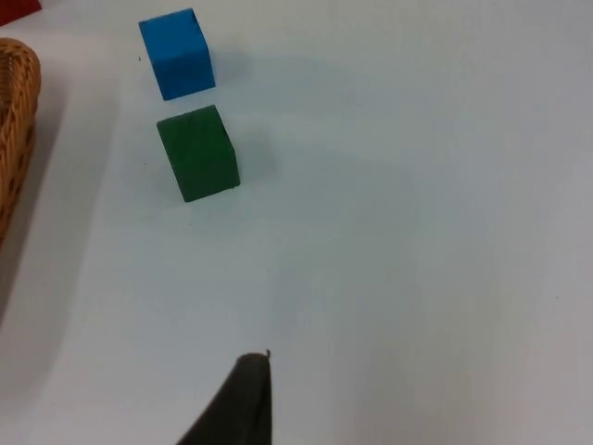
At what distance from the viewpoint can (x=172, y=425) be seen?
0.389m

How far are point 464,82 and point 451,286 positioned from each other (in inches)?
7.99

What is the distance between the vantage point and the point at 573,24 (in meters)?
0.551

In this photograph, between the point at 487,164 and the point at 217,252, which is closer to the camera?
the point at 217,252

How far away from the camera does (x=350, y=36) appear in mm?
545

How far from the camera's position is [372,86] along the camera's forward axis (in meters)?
0.518

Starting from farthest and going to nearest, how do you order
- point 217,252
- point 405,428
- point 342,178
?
point 342,178, point 217,252, point 405,428

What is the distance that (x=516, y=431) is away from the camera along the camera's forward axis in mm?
385

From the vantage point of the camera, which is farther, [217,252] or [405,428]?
[217,252]

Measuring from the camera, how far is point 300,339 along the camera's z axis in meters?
0.414

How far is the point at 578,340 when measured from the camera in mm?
412

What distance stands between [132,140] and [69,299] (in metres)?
0.149

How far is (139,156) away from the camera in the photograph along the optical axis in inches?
19.12

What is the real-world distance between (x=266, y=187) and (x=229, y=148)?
0.181 ft

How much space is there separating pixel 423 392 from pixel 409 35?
33.7cm

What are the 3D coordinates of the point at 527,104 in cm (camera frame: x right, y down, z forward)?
(20.7, -12.0, 50.8)

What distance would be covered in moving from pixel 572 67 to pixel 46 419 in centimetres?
52.9

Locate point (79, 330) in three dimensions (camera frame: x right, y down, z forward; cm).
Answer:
(-15.9, 6.8, 41.9)

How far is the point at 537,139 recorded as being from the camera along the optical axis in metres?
0.491

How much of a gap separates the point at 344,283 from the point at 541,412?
0.531ft

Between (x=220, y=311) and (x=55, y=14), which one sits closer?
(x=220, y=311)

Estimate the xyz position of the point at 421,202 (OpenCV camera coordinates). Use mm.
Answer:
(103, -30, 464)

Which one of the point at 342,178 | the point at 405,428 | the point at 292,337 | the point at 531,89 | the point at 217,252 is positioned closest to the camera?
the point at 405,428
